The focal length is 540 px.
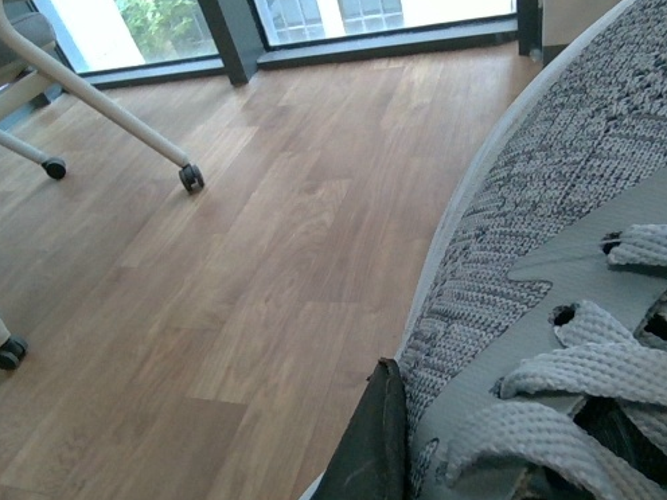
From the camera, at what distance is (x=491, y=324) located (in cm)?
8.2

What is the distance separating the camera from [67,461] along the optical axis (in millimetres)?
736

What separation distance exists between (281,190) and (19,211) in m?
0.808

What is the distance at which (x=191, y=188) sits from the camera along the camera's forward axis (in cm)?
126.0

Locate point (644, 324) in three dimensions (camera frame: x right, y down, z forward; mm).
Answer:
(40, 10, 68)

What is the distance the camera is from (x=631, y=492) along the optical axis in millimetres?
61

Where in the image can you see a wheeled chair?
(3, 94)

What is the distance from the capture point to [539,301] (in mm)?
79

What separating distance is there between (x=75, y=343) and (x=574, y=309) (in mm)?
999

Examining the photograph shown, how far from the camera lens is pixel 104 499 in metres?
0.671

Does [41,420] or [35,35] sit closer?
[41,420]

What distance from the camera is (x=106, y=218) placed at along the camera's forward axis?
1.290 metres

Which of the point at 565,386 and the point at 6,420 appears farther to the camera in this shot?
the point at 6,420

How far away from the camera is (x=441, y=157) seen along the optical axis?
106.1 centimetres

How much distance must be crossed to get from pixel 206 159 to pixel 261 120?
20.1cm

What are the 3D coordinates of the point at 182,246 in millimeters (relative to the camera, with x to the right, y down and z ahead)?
(-303, -6, 1087)

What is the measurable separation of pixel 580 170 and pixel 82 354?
0.954 meters

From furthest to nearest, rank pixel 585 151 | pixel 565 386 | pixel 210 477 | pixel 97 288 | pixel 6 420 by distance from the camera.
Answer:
pixel 97 288 → pixel 6 420 → pixel 210 477 → pixel 585 151 → pixel 565 386

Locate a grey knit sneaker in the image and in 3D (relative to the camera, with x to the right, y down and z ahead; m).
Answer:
(596, 200), at (0.043, -0.008, 0.086)
